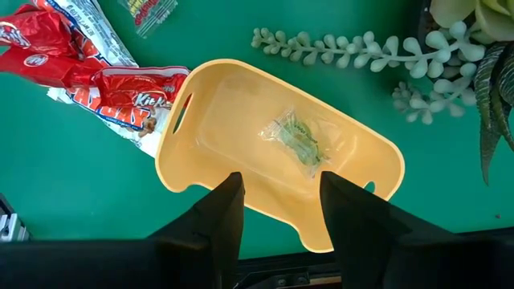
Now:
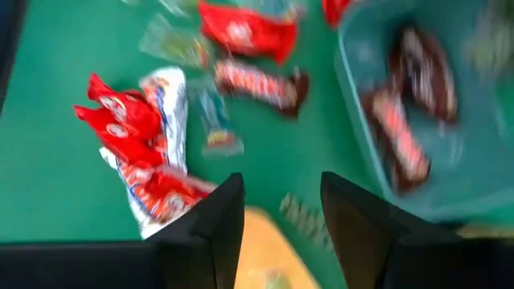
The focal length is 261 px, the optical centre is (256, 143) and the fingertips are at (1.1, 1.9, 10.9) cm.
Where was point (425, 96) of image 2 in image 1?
out of view
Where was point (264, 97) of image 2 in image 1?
out of view
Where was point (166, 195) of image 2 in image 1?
[133, 101]
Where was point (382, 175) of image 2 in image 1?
out of view
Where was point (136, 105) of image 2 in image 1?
[29, 19]
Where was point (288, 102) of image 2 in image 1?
out of view
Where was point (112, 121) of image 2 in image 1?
[28, 55]
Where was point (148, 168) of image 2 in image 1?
[91, 81]
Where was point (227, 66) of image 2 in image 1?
out of view
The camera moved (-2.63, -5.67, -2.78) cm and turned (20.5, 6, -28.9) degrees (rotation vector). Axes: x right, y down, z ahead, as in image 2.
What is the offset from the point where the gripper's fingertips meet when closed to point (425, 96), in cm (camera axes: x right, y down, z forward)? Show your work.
Match in image 1: out of view, so can't triangulate
Depth ≈ 20.7 cm
Right of the camera = (x − centre x) × depth / focal length = (425 − 256) × 20.7 / 261 = 13.4 cm
Down from the camera = (y − centre y) × depth / focal length = (96 − 143) × 20.7 / 261 = -3.7 cm
From the fingertips = (right, down, depth) − fingertips = (13.4, -3.7, 20.7) − (1.1, 1.9, 10.9) = (12.3, -5.6, 9.8) cm
Between the fingers? no
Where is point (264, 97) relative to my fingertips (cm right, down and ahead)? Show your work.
Match in image 1: out of view, so can't triangulate
Depth ≈ 22.0 cm
Right of the camera = (x − centre x) × depth / focal length = (264 − 256) × 22.0 / 261 = 0.7 cm
Down from the camera = (y − centre y) × depth / focal length = (97 − 143) × 22.0 / 261 = -3.9 cm
From the fingertips = (right, down, depth) − fingertips = (0.7, -3.9, 22.0) − (1.1, 1.9, 10.9) = (-0.4, -5.8, 11.1) cm
Between the fingers? no
